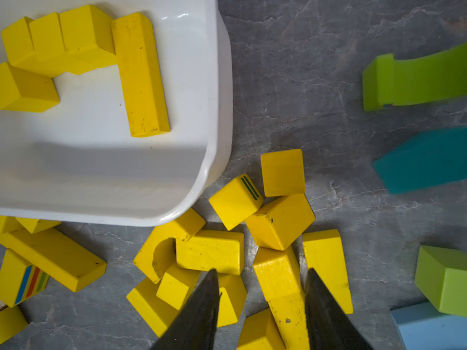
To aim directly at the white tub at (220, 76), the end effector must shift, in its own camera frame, up.
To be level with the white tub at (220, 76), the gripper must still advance 0.054 m.
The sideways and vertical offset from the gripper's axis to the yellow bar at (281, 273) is 0.015 m to the right and 0.043 m down.
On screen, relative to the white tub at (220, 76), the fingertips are lower.
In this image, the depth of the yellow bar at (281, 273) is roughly 0.148 m.
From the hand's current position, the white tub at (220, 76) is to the left.
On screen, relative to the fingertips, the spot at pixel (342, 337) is lower.
